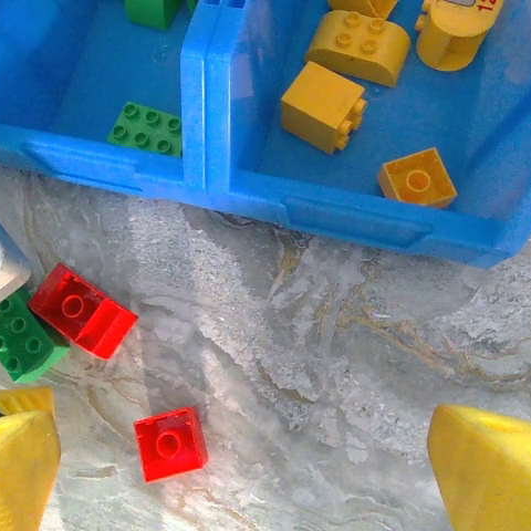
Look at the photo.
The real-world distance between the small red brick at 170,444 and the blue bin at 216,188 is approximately 13.8 cm.
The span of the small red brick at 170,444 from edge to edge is 3.5 cm.
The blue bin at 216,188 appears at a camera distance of 22.2 cm.
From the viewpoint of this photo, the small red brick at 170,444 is 23.0 cm away.
